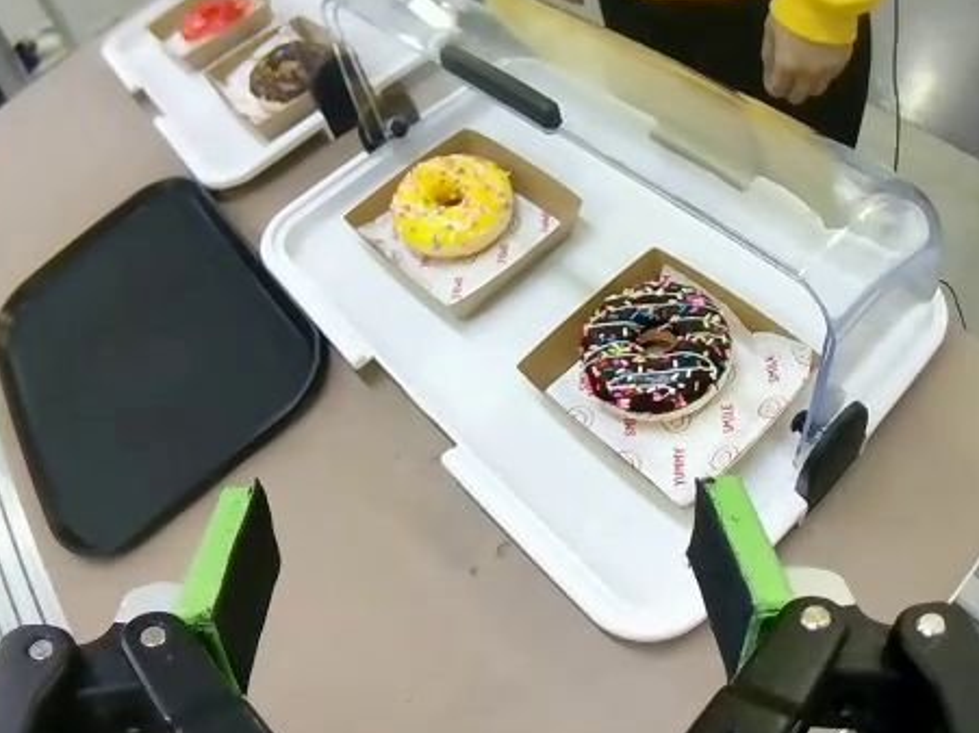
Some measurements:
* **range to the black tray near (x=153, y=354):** 59.7 cm
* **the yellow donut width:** 9.2 cm
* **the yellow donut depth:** 58.3 cm
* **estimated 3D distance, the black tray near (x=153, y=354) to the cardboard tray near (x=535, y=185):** 33.8 cm
